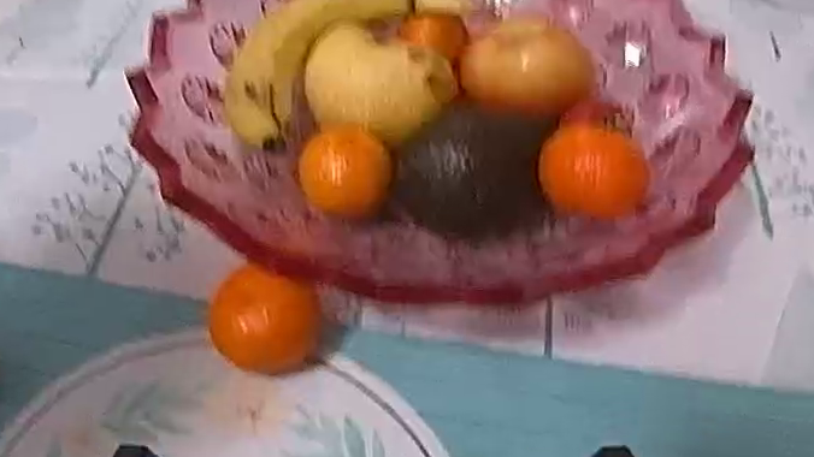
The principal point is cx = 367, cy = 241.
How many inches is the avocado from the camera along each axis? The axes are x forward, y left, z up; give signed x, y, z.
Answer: [11.7, -1.5, 1.4]
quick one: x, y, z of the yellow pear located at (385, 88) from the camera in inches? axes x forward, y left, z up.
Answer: [12.5, -0.2, 3.0]
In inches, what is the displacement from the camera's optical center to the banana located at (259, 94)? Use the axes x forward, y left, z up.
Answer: [12.3, 1.9, 2.9]
